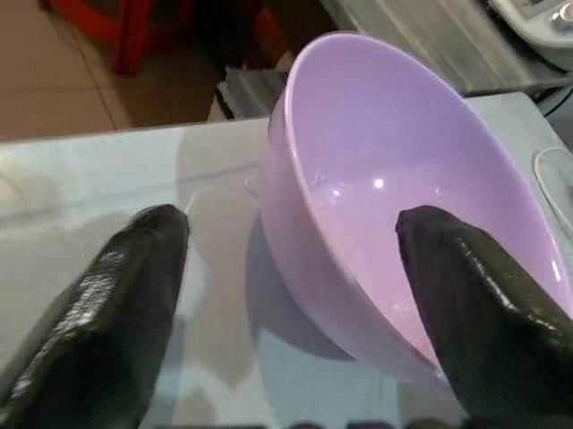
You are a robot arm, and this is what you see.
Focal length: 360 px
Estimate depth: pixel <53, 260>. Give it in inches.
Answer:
It's about 4.5 in away.
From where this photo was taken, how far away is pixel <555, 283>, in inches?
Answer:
Around 6.3 in.
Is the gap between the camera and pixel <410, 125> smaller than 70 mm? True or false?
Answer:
False
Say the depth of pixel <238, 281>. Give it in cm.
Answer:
I'd say 14.2 cm.
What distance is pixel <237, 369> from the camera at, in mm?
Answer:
I'd say 128 mm.
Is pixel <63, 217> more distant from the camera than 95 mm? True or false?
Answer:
True
